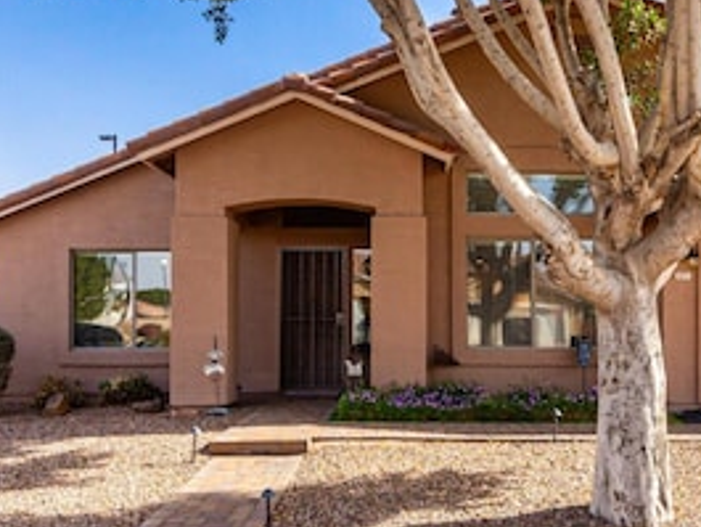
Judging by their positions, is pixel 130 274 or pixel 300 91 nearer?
pixel 300 91

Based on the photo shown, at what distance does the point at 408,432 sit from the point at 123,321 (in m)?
6.03

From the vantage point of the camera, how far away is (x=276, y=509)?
559cm

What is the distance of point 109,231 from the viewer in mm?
12224

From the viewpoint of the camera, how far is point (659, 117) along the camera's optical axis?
4.84 m

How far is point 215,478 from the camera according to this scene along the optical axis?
6695 mm

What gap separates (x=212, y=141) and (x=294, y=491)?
19.1 feet

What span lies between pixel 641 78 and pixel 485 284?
365cm

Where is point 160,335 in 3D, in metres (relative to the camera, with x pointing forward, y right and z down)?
(12.00, -3.05, 1.23)

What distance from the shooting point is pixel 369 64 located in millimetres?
11174

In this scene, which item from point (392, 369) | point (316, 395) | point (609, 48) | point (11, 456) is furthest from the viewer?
point (316, 395)

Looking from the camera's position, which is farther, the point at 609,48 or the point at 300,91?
the point at 300,91

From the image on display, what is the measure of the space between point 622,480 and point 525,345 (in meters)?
5.69

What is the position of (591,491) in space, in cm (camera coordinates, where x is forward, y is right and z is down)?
(547, 202, 191)

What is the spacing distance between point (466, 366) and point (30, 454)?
5.76m

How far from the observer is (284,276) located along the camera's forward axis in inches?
477

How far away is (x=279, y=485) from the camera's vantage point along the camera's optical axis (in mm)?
6265

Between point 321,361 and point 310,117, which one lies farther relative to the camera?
point 321,361

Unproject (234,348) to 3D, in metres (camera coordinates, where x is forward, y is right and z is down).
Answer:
(10.55, -1.64, 1.29)

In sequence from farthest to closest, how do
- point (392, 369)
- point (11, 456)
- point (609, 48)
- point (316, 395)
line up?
1. point (316, 395)
2. point (392, 369)
3. point (11, 456)
4. point (609, 48)

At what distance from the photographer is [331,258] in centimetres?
1201

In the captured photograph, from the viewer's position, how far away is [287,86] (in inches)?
391

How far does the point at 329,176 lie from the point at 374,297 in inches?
72.0
